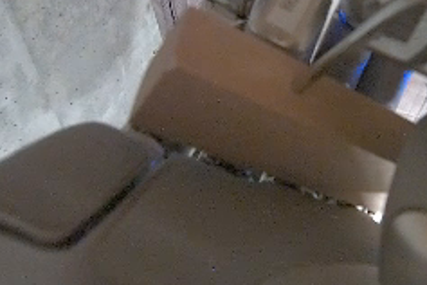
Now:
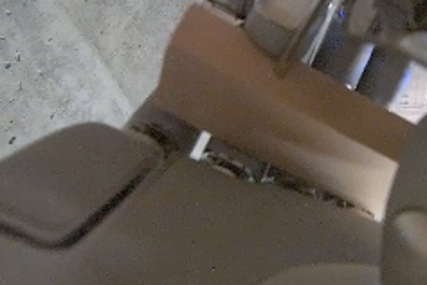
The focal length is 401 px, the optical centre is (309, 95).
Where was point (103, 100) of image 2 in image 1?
[7, 62]
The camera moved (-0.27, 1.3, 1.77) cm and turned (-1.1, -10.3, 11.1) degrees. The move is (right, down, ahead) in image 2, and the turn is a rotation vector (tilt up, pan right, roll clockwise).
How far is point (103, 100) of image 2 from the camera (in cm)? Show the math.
Match in image 1: (7, 62)
Lens distortion: small
With the camera's turn undone = (7, 62) rotated by (1.1, 10.3, -11.1) degrees = (106, 104)
Disparity in y = 104 - 100 = 4 px, too small to triangulate
Depth by eye: about 68.3 cm
